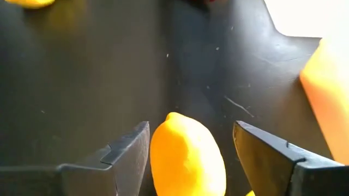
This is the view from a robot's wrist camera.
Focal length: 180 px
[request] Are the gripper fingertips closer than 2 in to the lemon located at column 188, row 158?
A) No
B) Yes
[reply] B
